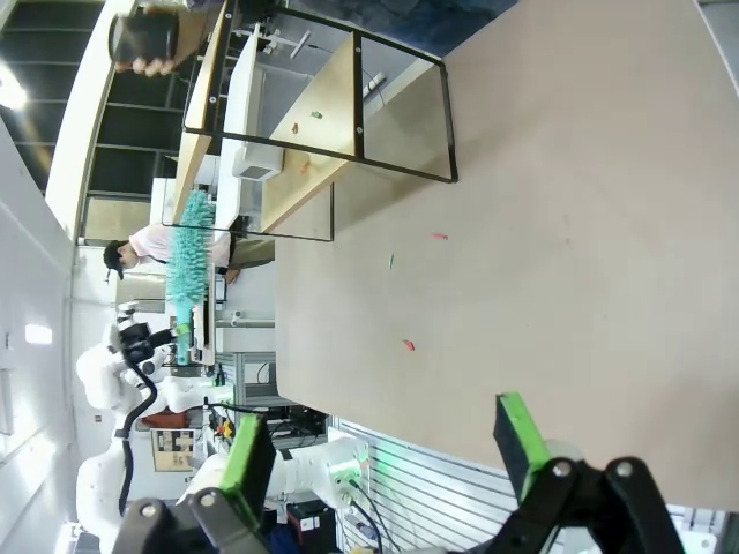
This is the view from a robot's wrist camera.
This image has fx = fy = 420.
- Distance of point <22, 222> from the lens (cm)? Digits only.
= 281.8
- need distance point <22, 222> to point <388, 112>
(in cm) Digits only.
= 385.3
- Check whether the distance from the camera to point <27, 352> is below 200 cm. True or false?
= False
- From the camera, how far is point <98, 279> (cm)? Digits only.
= 473.3
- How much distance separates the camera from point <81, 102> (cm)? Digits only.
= 426.4
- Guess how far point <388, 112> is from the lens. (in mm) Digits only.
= 725
